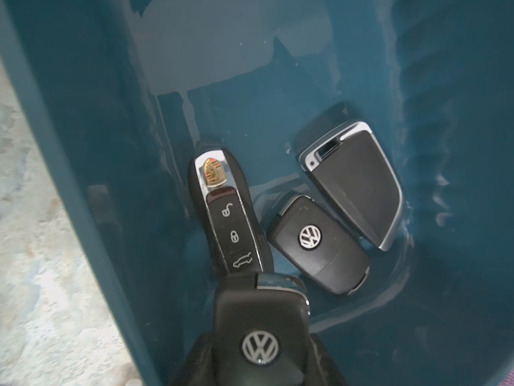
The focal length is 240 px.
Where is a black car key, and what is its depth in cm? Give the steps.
Location: (310, 238)
Opposite edges: (300, 270), (341, 225)
Size in pixels = √((341 − 300)² + (270 − 225)²) = 61 px
Real size ≈ 3.2 cm
Distance from the camera = focal length × real size ÷ size in pixels = 240 × 3.2 ÷ 61 = 12.6 cm
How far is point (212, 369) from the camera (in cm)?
8.0
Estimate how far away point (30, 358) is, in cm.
13.0
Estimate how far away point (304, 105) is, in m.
0.125
